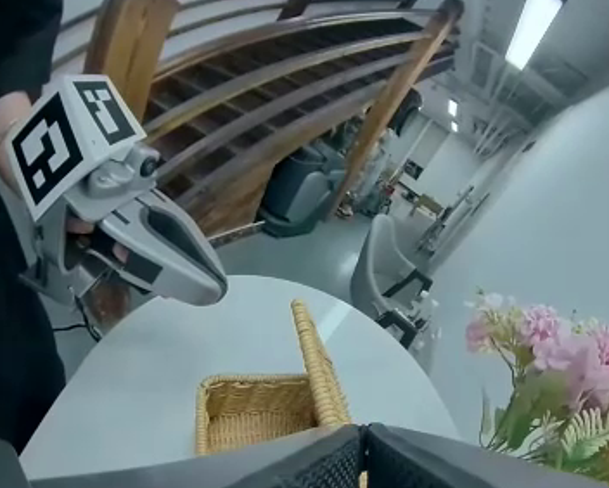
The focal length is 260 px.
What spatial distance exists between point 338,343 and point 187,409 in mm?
251

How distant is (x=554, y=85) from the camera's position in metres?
1.821

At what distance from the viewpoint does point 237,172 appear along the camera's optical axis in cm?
152.5

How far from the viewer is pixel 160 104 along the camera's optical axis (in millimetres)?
1866

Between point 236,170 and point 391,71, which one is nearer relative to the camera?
point 236,170

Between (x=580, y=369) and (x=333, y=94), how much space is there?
2184 millimetres

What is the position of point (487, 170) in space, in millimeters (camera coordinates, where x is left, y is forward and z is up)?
(-2489, 3149, 1151)

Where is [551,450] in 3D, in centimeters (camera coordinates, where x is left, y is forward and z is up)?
(-17.3, 9.8, -14.5)

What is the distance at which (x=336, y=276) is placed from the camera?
2.187 metres

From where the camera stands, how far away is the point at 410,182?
3.637 meters

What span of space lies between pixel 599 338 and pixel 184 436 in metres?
0.390

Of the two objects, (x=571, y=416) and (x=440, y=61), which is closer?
(x=571, y=416)

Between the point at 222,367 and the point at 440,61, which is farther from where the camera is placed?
the point at 440,61

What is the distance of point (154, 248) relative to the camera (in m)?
0.176

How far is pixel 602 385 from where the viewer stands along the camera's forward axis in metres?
0.087

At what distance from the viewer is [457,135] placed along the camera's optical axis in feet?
10.785

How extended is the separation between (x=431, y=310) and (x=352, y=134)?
84.88 inches
